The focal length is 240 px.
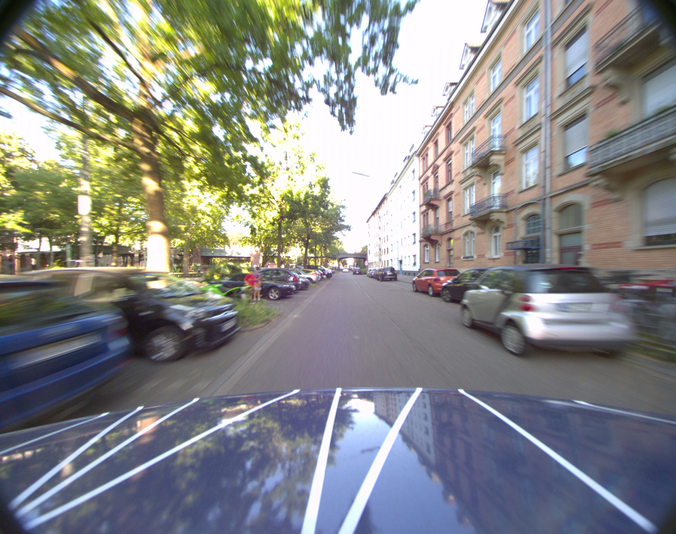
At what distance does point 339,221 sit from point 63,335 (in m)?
31.4

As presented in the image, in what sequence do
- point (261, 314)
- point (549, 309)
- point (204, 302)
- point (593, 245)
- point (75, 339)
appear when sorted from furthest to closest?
point (593, 245)
point (261, 314)
point (204, 302)
point (549, 309)
point (75, 339)

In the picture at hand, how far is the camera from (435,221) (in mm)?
25639

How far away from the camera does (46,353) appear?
6.31 feet

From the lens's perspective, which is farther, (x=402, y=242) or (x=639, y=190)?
(x=402, y=242)

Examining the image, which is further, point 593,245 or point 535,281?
point 593,245

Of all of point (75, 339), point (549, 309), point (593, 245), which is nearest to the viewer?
point (75, 339)

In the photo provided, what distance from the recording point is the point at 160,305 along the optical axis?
4030 millimetres

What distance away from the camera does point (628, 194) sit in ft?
27.1

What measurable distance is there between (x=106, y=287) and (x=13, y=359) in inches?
97.8

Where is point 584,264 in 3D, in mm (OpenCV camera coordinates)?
(10104, -201, 9803)

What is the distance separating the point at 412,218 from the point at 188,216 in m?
27.1

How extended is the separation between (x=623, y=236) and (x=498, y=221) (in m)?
6.32

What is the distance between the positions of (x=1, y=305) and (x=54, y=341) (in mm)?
542

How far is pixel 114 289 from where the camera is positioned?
12.6 ft

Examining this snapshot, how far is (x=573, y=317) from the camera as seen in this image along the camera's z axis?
11.7 feet

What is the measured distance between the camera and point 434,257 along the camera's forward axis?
2597 centimetres

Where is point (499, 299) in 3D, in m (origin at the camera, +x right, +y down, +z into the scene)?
(3.02, 0.56, 4.47)

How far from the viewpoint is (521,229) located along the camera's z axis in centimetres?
1322

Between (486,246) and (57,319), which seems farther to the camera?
(486,246)

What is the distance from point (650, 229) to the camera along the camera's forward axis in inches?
308

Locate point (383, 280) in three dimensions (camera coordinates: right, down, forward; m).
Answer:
(5.66, 1.32, 30.19)

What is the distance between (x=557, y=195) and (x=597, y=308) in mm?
10304
